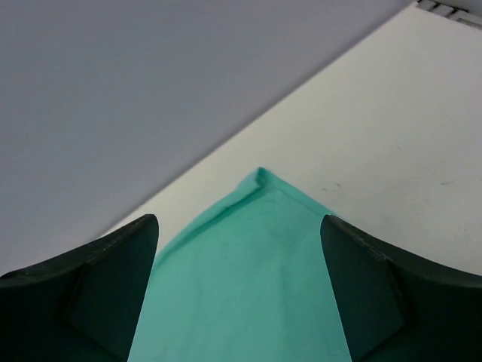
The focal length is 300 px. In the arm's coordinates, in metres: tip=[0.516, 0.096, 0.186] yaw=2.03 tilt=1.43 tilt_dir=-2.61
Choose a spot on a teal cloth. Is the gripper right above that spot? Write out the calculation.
Teal cloth: at (239, 290)
Spot straight below the gripper: (319, 286)
Gap right in the image ≈ -0.087 m
Gap up in the image ≈ 0.003 m
Image right, in the arm's axes = (cos(yaw), sin(yaw)) = (cos(2.03), sin(2.03)) = (-0.443, 0.896)
Image up, in the arm's axes = (-sin(yaw), cos(yaw)) = (-0.896, -0.443)
Move = gap right × image right + gap up × image up = -0.087 × (-0.443, 0.896) + 0.003 × (-0.896, -0.443) = (0.036, -0.079) m
New position = tip + move = (0.516, 0.096) + (0.036, -0.079) = (0.552, 0.017) m
Length of the move = √(0.036² + (-0.079)²) = 0.087 m
Lined up (within 0.02 m)? 0.087 ≥ 0.02, so no
